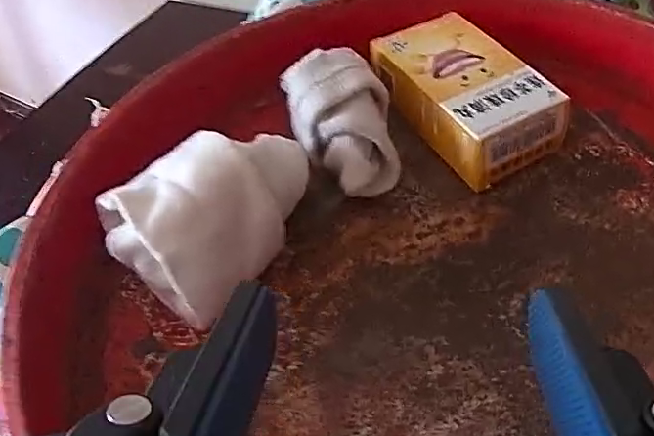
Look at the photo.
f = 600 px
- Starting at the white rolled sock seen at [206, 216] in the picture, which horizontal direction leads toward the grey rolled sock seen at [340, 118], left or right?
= right
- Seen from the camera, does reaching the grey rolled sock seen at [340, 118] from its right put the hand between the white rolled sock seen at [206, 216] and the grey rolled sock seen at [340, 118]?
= no
